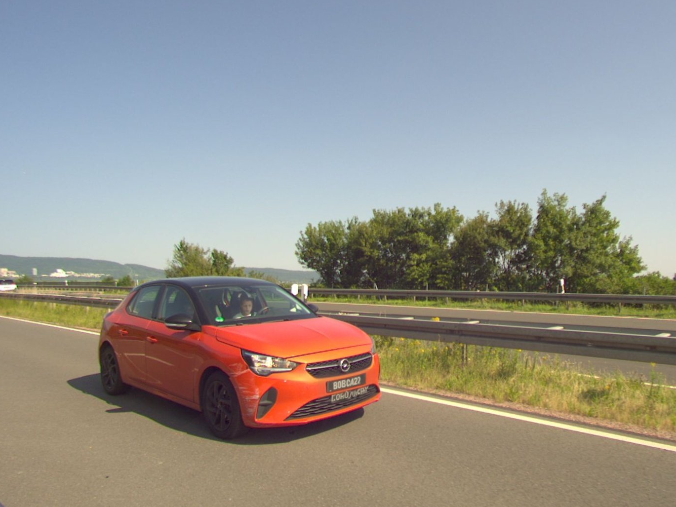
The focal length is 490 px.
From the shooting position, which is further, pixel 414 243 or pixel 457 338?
pixel 414 243

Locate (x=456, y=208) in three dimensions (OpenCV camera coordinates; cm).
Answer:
(733, -271, 3003)

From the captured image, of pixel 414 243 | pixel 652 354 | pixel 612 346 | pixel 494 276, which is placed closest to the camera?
pixel 652 354

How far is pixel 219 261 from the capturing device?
4824 cm

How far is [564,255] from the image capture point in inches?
939

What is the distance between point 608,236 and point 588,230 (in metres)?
1.24

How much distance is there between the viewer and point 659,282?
20.2 meters

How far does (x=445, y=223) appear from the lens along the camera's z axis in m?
29.0

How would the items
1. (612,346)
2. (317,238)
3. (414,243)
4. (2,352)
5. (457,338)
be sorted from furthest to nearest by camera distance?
(317,238) → (414,243) → (2,352) → (457,338) → (612,346)

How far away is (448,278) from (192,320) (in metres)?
22.2

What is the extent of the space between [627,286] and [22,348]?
852 inches

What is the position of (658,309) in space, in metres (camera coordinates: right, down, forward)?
(13.53, 2.30, 19.62)

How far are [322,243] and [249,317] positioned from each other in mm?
30003

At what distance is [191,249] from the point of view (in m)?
52.3

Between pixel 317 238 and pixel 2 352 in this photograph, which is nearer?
pixel 2 352

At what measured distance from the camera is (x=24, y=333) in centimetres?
1388

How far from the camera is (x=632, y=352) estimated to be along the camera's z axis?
17.3 ft

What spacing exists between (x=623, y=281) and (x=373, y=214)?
16.3m

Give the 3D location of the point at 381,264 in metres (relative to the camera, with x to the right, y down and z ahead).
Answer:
(2.74, 0.66, 30.47)

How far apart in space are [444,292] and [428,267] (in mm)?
1727

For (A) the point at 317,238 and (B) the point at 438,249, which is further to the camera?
(A) the point at 317,238

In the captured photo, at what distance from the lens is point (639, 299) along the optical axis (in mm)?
17232

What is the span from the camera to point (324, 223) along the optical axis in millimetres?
35213
